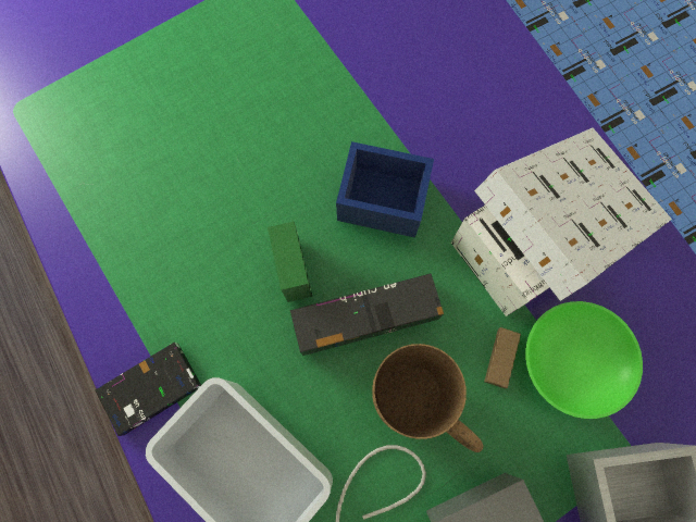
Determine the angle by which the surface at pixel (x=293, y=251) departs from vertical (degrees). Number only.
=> 90
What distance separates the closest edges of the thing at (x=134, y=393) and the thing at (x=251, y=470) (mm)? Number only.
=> 14
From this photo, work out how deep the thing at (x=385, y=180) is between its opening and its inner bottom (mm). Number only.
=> 47
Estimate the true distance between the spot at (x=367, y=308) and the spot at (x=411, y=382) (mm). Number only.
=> 88
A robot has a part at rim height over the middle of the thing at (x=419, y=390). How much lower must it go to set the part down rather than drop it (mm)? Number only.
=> 95
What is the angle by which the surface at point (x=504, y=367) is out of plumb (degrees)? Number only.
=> 90
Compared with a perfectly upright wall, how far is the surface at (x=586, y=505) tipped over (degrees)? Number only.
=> 0
